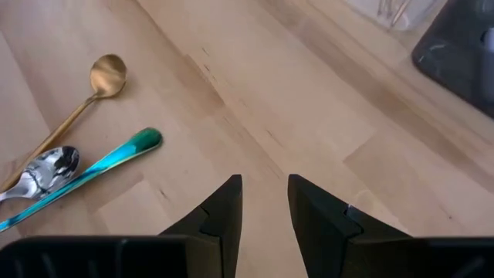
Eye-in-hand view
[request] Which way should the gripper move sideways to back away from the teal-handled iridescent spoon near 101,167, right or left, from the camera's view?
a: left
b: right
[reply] b
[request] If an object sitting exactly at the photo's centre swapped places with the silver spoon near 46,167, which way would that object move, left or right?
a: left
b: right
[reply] a
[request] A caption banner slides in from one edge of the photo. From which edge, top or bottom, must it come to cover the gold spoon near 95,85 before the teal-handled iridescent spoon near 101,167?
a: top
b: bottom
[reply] a
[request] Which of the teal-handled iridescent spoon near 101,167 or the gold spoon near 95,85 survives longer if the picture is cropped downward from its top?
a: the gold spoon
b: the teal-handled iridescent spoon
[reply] b
